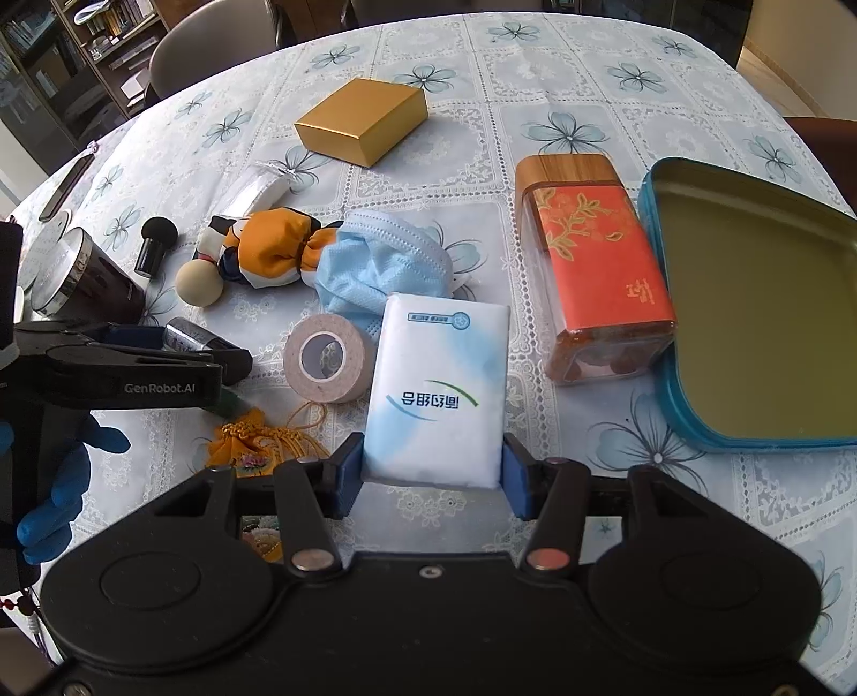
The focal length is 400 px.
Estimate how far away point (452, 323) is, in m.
0.143
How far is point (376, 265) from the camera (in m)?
0.227
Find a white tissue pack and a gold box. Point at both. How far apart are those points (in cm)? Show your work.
White tissue pack: at (438, 385), depth ≈ 13.5 cm
Gold box: at (358, 124), depth ≈ 29.3 cm
Offset across the image ≈ 21.0 cm
Depth offset = 29.3 - 13.5 = 15.8 cm
Total distance = sqrt(offset across the image^2 + depth offset^2) = sqrt(21.0^2 + 15.8^2) = 26.3 cm
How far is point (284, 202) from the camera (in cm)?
31.8
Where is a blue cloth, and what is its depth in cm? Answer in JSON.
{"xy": [379, 255], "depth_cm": 22.5}
